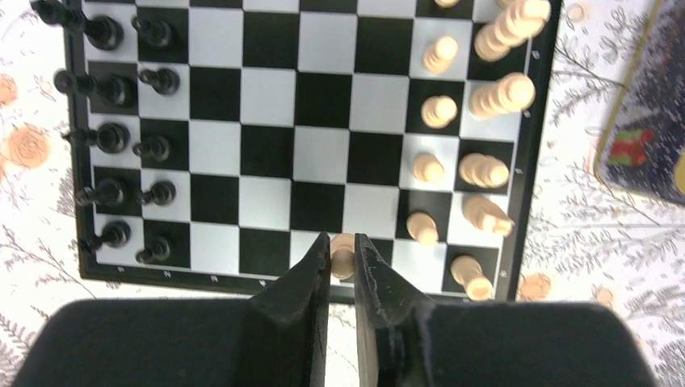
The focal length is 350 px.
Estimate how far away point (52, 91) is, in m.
0.228
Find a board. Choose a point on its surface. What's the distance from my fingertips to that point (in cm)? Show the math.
Where the fingertips would meet: pixel (343, 240), depth ≈ 14.9 cm
Board: pixel (323, 153), depth ≈ 20.6 cm
Ahead = object depth - fingertip depth = 20.6 - 14.9 = 5.7 cm
Right of the fingertips ≈ -1.2 cm
Down from the fingertips ≈ -4.4 cm
Distance = √(ahead² + right² + down²) = √(5.7² + (-1.2)² + (-4.4)²) = 7.3 cm
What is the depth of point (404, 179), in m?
0.206
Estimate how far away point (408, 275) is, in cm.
21.5
